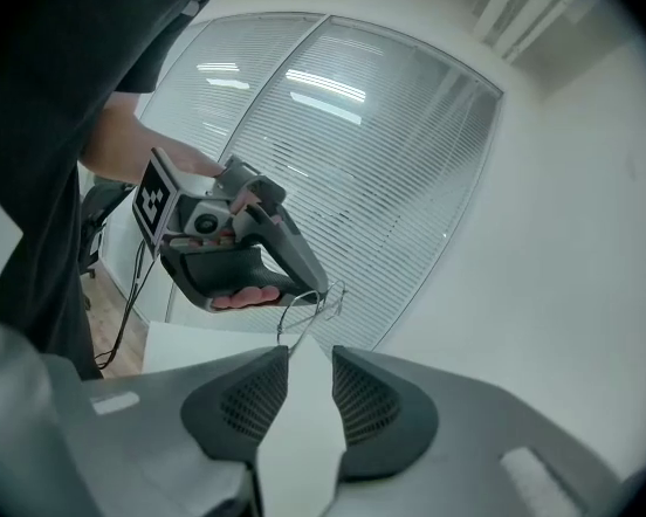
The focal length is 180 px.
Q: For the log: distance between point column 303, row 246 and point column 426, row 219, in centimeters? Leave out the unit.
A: 63.6
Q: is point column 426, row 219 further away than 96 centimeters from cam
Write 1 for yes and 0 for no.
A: 0
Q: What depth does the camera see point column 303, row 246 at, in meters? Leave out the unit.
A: 0.147
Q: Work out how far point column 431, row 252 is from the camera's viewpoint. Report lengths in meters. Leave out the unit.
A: 0.630
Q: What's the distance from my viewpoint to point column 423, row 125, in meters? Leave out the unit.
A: 0.559
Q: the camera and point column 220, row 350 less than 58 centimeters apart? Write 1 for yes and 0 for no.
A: 1
